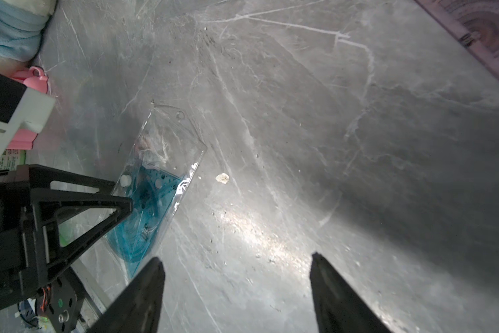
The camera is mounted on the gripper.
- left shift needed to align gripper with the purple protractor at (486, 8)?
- nope
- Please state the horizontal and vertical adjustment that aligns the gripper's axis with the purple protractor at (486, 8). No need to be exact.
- The gripper should go 6 in right and 4 in up.
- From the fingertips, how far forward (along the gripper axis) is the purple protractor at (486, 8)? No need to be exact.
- 3 in from the fingertips.
